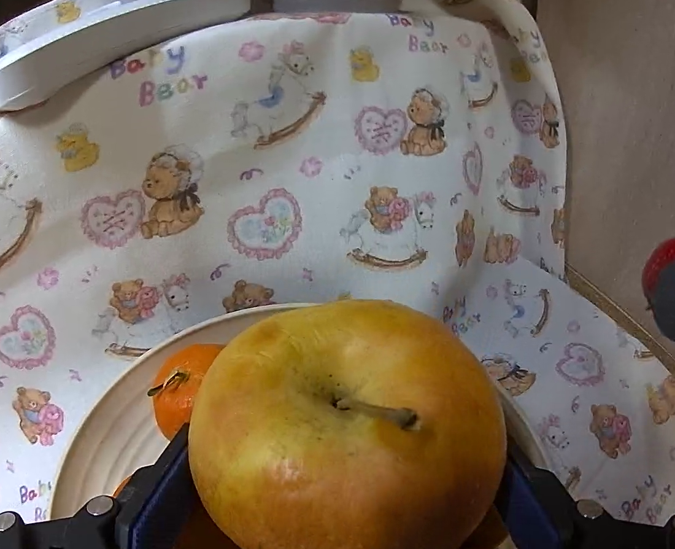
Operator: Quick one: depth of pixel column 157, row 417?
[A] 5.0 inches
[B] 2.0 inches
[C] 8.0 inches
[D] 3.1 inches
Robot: A
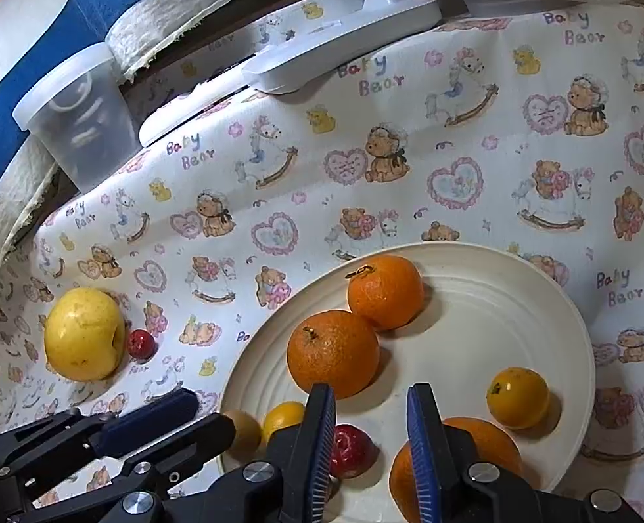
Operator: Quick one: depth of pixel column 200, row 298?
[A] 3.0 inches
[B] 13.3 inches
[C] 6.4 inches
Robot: B
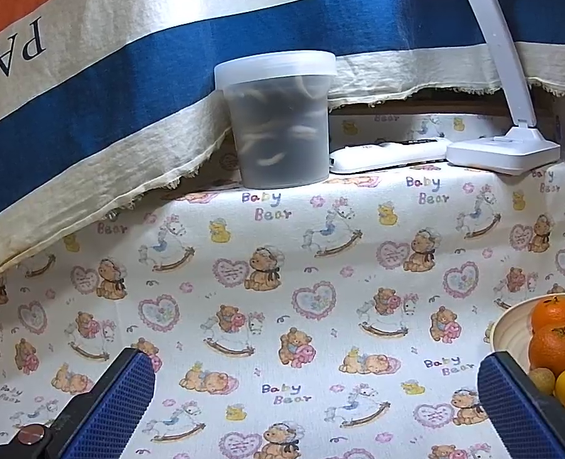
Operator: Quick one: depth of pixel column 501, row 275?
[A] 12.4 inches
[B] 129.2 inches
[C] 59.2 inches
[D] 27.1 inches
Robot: A
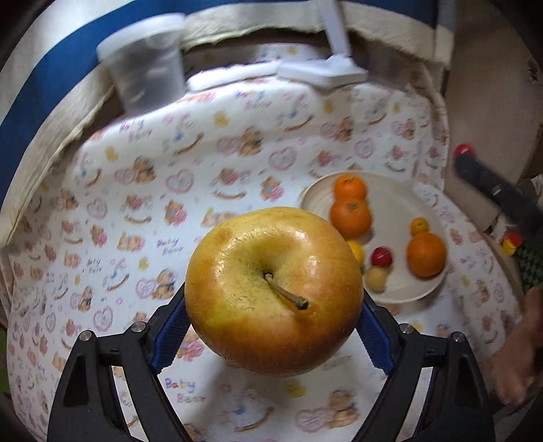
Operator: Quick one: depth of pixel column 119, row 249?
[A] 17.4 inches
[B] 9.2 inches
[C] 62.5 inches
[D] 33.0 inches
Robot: B
